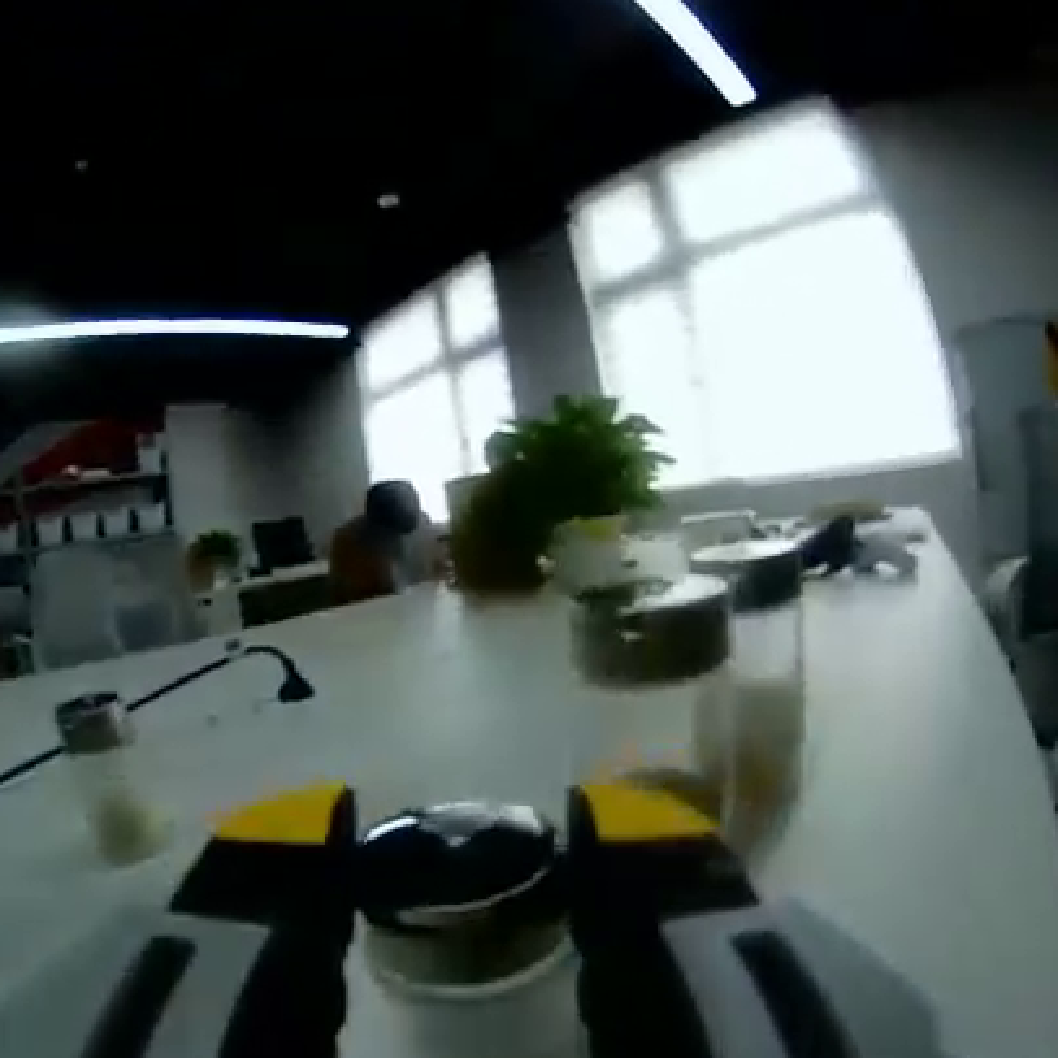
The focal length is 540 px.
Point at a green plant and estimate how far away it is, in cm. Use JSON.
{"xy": [573, 464], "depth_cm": 97.6}
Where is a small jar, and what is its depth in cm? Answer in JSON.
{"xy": [94, 723], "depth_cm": 22.5}
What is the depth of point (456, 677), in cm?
53.8
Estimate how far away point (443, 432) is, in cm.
376.8
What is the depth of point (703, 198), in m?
2.08
